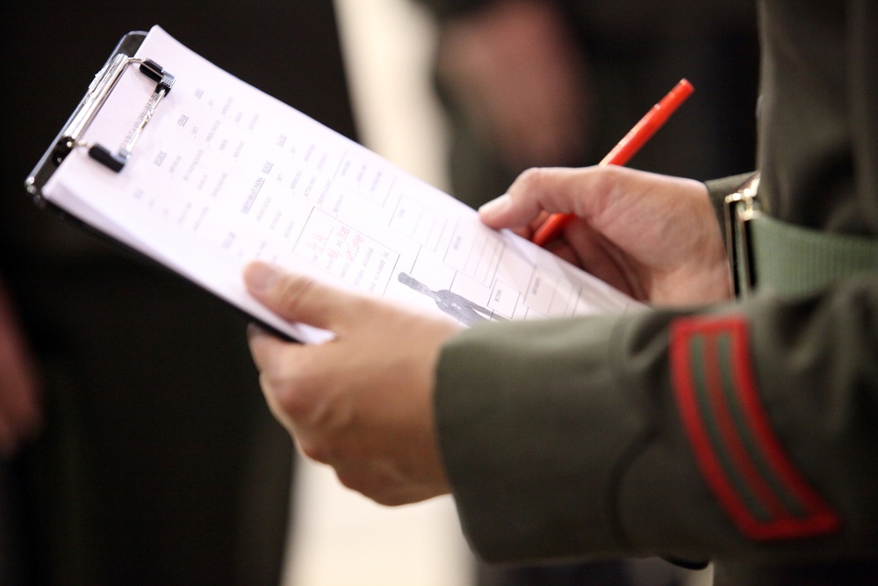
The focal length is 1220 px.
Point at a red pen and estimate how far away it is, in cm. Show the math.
Location: (623, 151)
Edge pixels: (536, 242), (688, 83)
Apparent size = sqrt((688 - 536)^2 + (242 - 83)^2) = 220 px
Actual size ≈ 10.9 cm
Depth = focal length * actual size / apparent size = 1220 * 10.9 / 220 = 60.4 cm
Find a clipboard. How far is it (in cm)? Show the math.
Location: (279, 198)
Edge pixels: (64, 127), (635, 307)
Apparent size = sqrt((635 - 64)^2 + (307 - 127)^2) = 599 px
Actual size ≈ 24.2 cm
Depth = focal length * actual size / apparent size = 1220 * 24.2 / 599 = 49.3 cm
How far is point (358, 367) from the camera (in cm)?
42.3
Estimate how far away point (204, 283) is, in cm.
43.8
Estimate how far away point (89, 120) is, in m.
0.459
